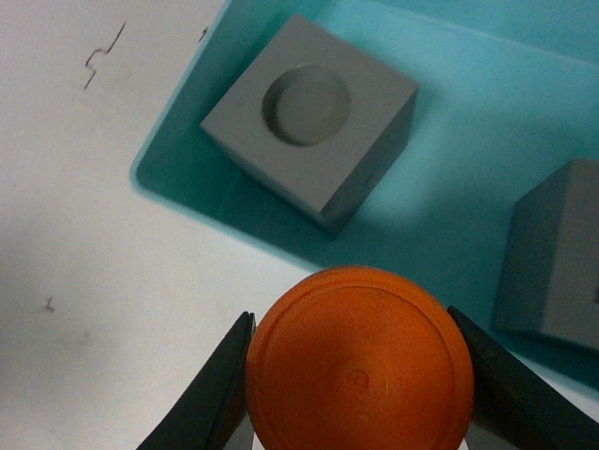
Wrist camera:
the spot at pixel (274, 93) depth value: 0.24 meters.
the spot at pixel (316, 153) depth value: 0.22 meters.
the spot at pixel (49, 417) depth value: 0.29 meters.
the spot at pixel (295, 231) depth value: 0.30 meters.
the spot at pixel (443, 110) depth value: 0.30 meters.
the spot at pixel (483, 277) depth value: 0.27 meters.
